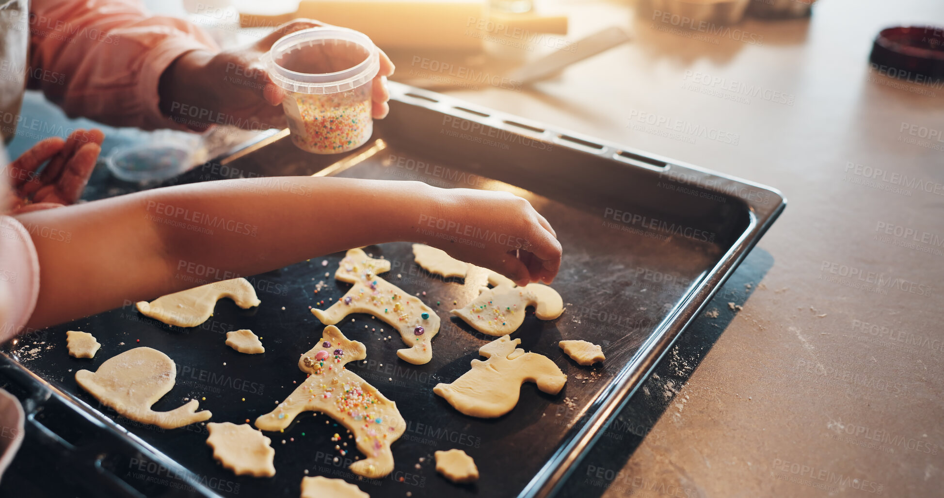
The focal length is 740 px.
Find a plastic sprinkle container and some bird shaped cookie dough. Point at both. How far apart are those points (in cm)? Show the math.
Plastic sprinkle container: pixel (326, 86), depth ~ 43.7 cm
Bird shaped cookie dough: pixel (500, 379), depth ~ 41.0 cm
Offset in the image plane ~ 19.6 cm
Depth offset = 43.7 - 41.0 = 2.7 cm
Total distance = sqrt(offset in the image plane**2 + depth offset**2) = sqrt(19.6**2 + 2.7**2) = 19.8 cm
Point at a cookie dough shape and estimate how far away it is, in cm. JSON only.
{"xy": [343, 403], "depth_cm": 40.1}
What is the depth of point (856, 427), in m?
0.39
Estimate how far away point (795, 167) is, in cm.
60.8
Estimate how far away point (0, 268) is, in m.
0.32
